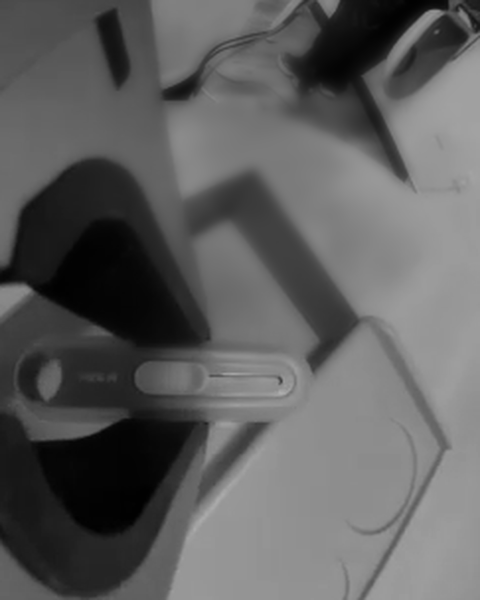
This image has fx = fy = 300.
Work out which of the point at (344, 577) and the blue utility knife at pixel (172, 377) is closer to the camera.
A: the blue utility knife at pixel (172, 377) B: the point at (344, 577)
A
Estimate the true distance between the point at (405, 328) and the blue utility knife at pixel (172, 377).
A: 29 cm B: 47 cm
A
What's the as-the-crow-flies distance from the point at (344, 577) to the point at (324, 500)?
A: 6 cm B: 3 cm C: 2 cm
A
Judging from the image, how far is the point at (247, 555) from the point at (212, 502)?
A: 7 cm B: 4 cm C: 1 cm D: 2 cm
B
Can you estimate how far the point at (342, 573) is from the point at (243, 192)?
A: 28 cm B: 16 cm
A
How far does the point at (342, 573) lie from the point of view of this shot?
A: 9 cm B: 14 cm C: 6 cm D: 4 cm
B
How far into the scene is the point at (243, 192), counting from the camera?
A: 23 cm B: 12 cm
A
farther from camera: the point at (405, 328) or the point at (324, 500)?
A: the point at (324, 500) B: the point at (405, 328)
B
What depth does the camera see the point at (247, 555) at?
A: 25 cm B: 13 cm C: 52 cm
B
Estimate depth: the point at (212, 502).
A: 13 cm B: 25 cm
A
